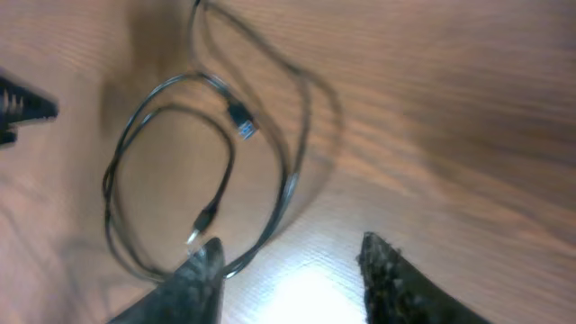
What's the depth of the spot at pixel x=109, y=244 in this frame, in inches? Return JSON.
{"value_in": 13.3}
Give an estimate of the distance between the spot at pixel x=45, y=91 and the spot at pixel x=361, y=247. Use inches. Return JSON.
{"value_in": 20.6}
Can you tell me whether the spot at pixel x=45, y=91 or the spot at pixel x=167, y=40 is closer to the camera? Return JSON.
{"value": "spot at pixel x=167, y=40"}
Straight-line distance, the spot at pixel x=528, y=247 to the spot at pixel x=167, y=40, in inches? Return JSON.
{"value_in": 15.9}
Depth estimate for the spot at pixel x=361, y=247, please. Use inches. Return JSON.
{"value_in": 8.9}
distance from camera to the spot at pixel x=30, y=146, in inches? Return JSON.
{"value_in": 17.5}
